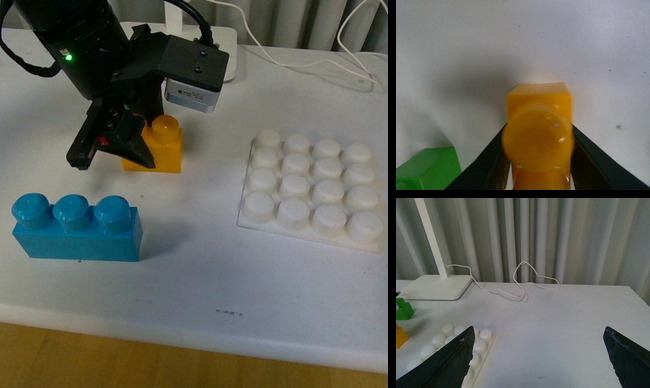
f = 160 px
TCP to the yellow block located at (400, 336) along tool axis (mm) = 178
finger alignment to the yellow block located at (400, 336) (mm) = left 280, down 185
